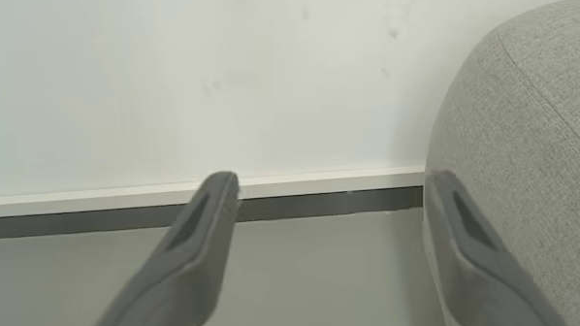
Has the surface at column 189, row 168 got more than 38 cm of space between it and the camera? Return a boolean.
True
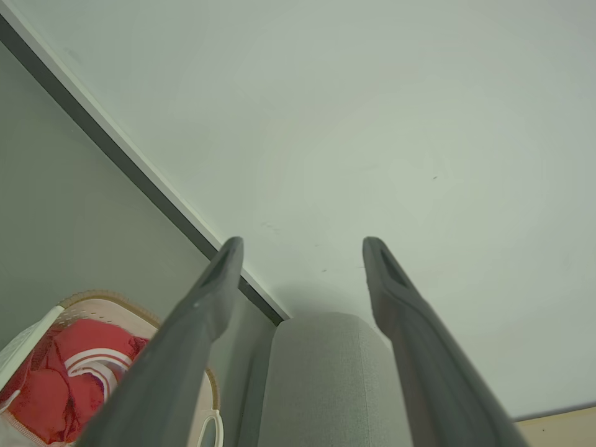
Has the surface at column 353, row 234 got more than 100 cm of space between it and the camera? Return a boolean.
False
